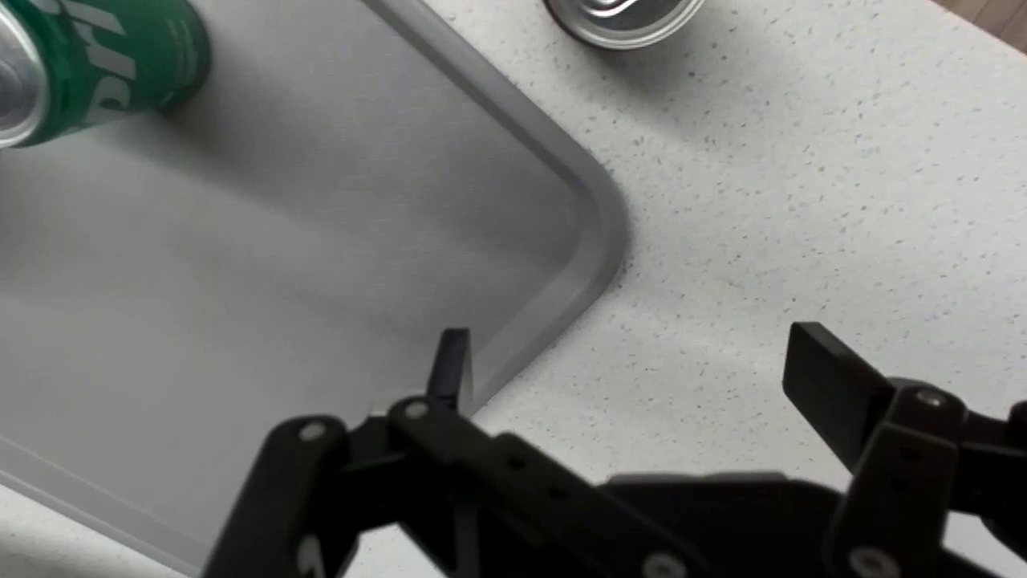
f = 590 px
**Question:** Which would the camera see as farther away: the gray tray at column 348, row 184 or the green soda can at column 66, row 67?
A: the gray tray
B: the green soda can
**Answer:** A

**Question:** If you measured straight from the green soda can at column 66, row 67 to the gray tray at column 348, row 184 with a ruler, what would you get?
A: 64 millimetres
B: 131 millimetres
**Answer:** B

